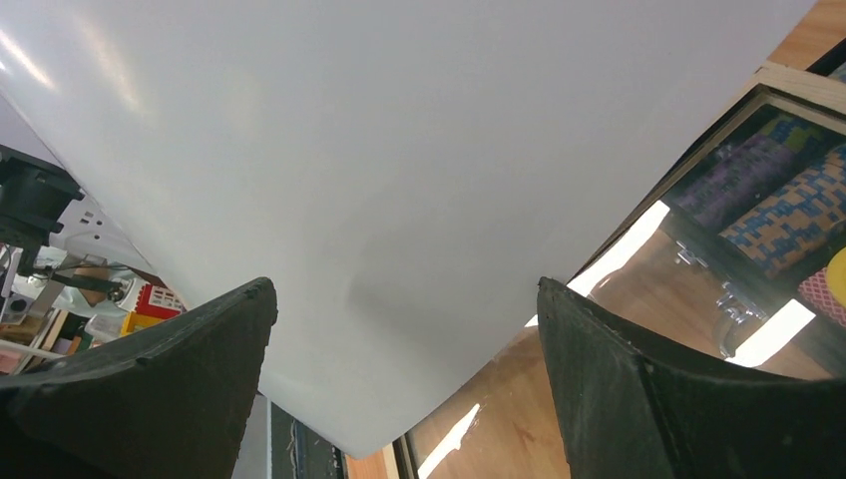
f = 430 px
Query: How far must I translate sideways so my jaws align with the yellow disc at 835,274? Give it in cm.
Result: right 23.6
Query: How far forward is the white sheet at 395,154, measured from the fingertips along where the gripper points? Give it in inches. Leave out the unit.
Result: 1.7
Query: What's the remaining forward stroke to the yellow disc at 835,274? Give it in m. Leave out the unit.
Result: 0.053
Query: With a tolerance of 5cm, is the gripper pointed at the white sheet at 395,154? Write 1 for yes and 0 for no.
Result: 1
